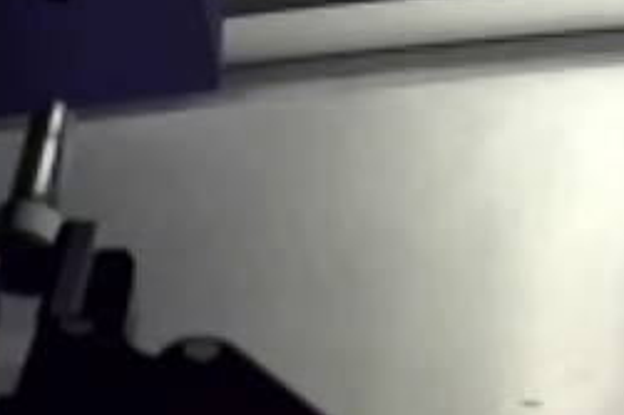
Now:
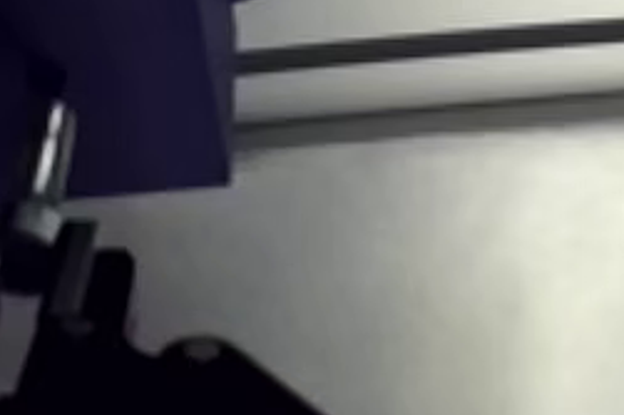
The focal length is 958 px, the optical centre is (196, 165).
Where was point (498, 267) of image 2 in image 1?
[473, 205]
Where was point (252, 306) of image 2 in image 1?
[242, 247]
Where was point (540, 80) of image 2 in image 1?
[505, 21]
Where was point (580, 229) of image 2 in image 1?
[549, 166]
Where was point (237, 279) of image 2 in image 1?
[228, 219]
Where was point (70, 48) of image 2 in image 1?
out of view
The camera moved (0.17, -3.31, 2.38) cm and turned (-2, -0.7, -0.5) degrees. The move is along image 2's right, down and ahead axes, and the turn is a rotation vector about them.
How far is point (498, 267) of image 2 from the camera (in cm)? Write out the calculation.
Same point in image 1: (473, 205)
Lens distortion: too large to triangulate
Depth by eye: about 33.3 cm
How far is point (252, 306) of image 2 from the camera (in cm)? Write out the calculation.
Same point in image 1: (242, 247)
Lens distortion: small
Without the rotation = (242, 247) rotated by (2, 0.7, 0.5) degrees = (253, 214)
Parallax in y = 214 - 306 = -92 px
Pixels from centre = 214 - 165 = 49 px
Depth = (focal length * move down - pixels from centre * move ahead) / parallax = (958 * (-3.31) - 49 * 2.38) / (-92) = (-3170.98 - 116.62) / (-92) = -3287.6 / (-92) = 35.7 cm
